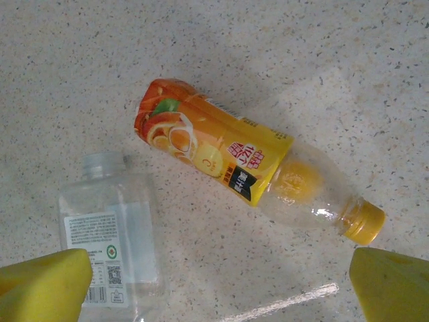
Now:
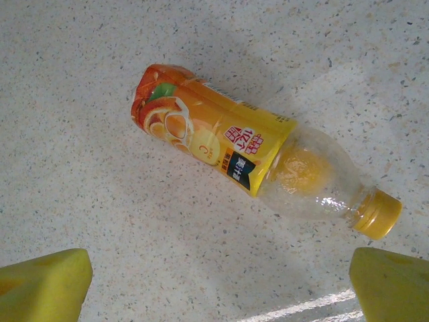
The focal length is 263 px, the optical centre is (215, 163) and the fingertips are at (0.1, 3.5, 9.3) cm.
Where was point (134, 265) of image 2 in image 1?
[133, 269]
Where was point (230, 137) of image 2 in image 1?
[232, 153]
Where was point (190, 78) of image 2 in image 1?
[193, 93]
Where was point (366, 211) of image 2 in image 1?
[356, 220]
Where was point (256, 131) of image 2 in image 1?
[257, 148]
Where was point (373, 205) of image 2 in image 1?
[361, 215]
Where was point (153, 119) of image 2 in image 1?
[157, 132]
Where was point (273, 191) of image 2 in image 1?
[271, 202]
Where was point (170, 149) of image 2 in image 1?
[169, 158]
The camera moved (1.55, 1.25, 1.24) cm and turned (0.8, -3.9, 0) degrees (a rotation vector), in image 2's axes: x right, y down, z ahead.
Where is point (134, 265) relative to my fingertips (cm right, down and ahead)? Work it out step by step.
Match in image 1: (133, 269)
Lens distortion: small
Corrected for the turn = (133, 269) rotated by (-0.8, 3.9, 0) degrees = (152, 271)
Parallax in x = 152 - 134 = 18 px
Pixels from centre = 152 - 215 = -63 px
Depth = (focal length * move right - pixels from centre * move ahead) / parallax = (263 * 1.55 - (-63) * 1.24) / 18 = (407.65 - (-78.12)) / 18 = 485.77 / 18 = 27.0 cm
Right of the camera ≈ -8.4 cm
Down from the camera ≈ 10.6 cm
Offset = (right, down, depth) - fingertips = (-8.4, 10.6, 27.0) - (0.1, 3.5, 9.3) = (-8.5, 7.1, 17.7) cm
Between the fingers? no
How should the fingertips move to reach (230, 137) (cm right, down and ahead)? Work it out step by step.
Match in image 1: (232, 153)
Lens distortion: small
Corrected for the turn = (232, 153) rotated by (-0.8, 3.9, 0) degrees = (250, 157)
Parallax in x = 250 - 230 = 20 px
Pixels from centre = 250 - 215 = 35 px
Depth = (focal length * move right - pixels from centre * move ahead) / parallax = (263 * 1.55 - 35 * 1.24) / 20 = (407.65 - 43.4) / 20 = 364.25 / 20 = 18.2 cm
Right of the camera = (x - centre x) * depth / focal length = (230 - 215) * 18.2 / 263 = 1.0 cm
Down from the camera = (y - centre y) * depth / focal length = (137 - 163) * 18.2 / 263 = -1.8 cm
Offset = (right, down, depth) - fingertips = (1.0, -1.8, 18.2) - (0.1, 3.5, 9.3) = (0.9, -5.3, 8.9) cm
Between the fingers? no
